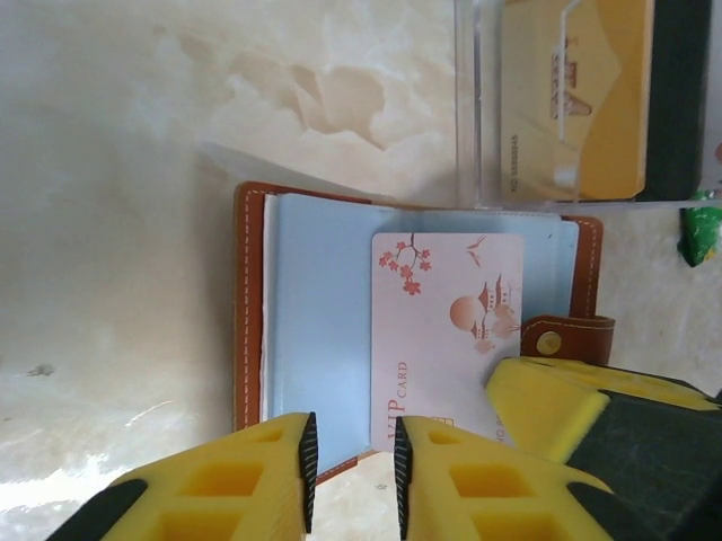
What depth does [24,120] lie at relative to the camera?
4.42 inches

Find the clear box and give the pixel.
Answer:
(468, 113)

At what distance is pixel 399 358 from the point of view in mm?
168

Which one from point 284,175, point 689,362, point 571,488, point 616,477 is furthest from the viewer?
point 689,362

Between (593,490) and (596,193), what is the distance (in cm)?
15.3

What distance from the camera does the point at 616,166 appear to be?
0.177 meters

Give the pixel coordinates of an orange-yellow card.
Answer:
(564,113)

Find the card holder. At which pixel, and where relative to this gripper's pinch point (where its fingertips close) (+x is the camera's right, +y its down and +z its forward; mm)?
(251, 306), offset (-31, -25, 39)

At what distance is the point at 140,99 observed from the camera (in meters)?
0.126

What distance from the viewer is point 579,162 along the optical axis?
185 millimetres

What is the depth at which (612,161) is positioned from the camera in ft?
0.583

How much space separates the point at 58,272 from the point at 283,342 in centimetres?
6.6

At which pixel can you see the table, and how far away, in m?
[113, 168], 0.124 m

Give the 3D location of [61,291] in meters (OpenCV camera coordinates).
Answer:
(-0.080, 0.005, 0.120)

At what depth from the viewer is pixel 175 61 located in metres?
0.130

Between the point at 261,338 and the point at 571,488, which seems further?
the point at 261,338

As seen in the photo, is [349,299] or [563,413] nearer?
[563,413]

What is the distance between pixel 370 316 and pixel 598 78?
13.8cm

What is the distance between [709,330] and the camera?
0.384 meters

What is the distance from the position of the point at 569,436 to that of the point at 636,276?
0.725 ft

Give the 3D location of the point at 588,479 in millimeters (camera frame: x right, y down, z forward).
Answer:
(34, 30, 65)
